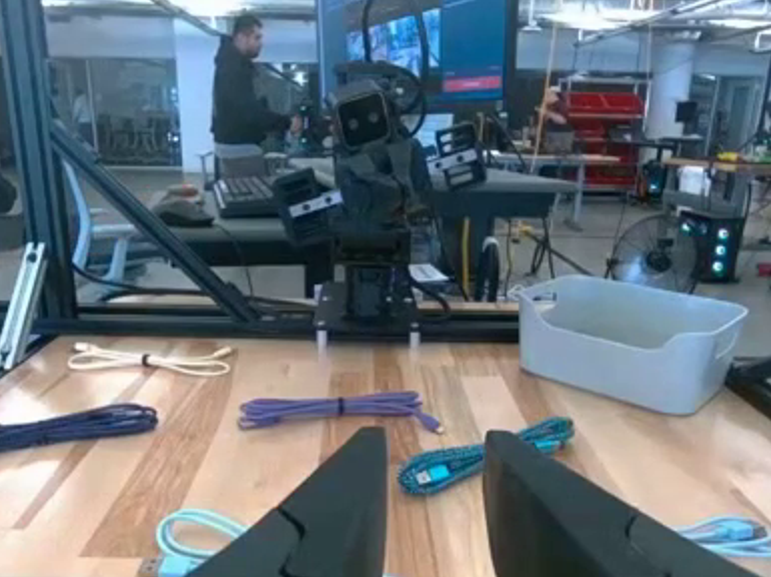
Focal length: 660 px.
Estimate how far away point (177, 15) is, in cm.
431.7
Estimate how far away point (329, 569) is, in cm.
6.2
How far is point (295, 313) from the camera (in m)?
0.795
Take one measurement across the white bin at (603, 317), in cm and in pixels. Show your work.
Actual size ≈ 19.7 cm
Edges: (521, 324), (730, 363)
Size in the image = √((730 − 521)² + (363 − 324)²) = 213 px
